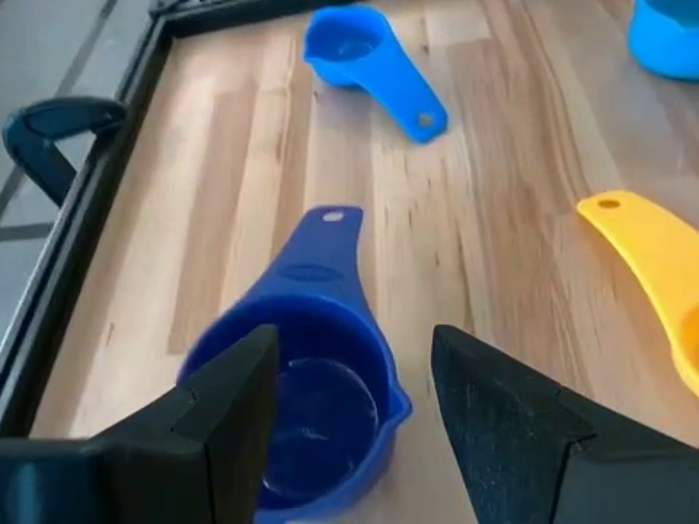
I'd like the distance from the camera to the spot at (280,422).
A. 21.4 cm
B. 38.6 cm
A. 21.4 cm
Who's closer to the camera, the spot at (214,211) or the spot at (211,124)?
A. the spot at (211,124)
B. the spot at (214,211)
B. the spot at (214,211)
The spot at (9,274) vs the spot at (669,427), which is nearer the lens?
A. the spot at (9,274)
B. the spot at (669,427)
B. the spot at (669,427)
How much distance separates the camera from the spot at (414,396)?
A. 12.9 cm
B. 21.6 cm
C. 7.7 cm
B. 21.6 cm
How far apart are the spot at (414,396) and the spot at (669,427) in real space, point to point?
A. 4.6 cm
B. 10.0 cm
B. 10.0 cm
Checking: how far is the spot at (146,194) from my camera right now?
A. 8.8 cm
B. 16.9 cm
C. 32.4 cm
C. 32.4 cm
